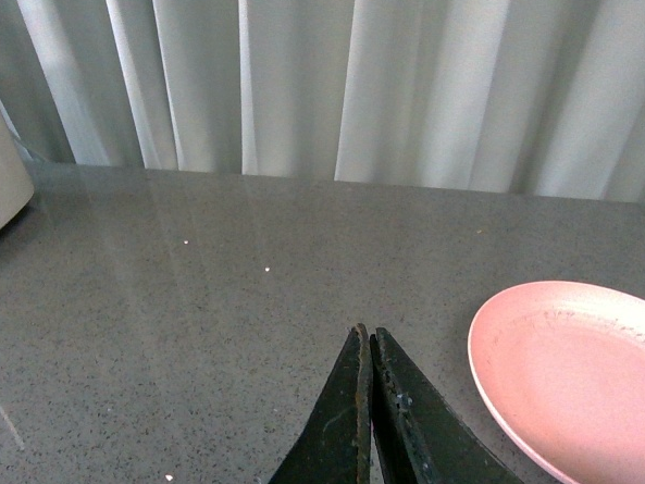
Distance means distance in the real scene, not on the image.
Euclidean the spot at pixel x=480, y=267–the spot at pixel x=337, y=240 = 173 mm
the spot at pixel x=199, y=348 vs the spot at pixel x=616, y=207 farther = the spot at pixel x=616, y=207
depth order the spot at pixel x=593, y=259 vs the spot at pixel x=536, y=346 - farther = the spot at pixel x=593, y=259
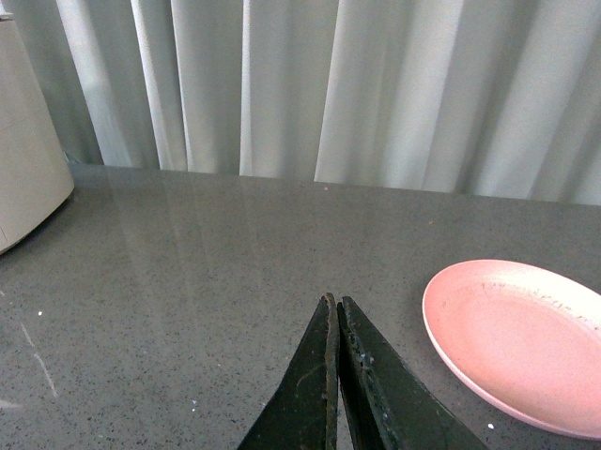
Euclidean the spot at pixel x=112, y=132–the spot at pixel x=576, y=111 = 842 mm
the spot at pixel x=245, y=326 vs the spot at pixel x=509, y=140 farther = the spot at pixel x=509, y=140
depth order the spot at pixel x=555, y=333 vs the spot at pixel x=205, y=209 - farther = the spot at pixel x=205, y=209
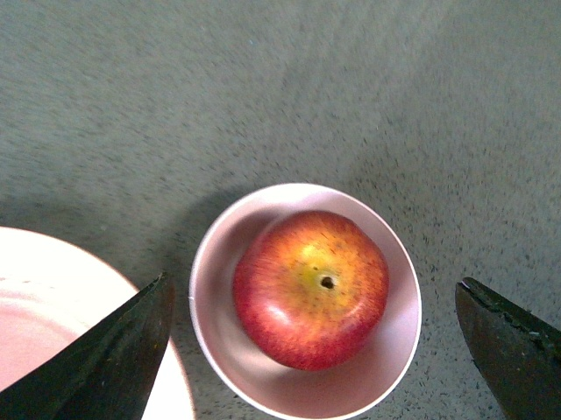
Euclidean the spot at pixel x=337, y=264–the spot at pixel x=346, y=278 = 7 mm
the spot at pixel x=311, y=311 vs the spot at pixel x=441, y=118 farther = the spot at pixel x=441, y=118
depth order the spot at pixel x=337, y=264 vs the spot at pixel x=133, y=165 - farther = the spot at pixel x=133, y=165
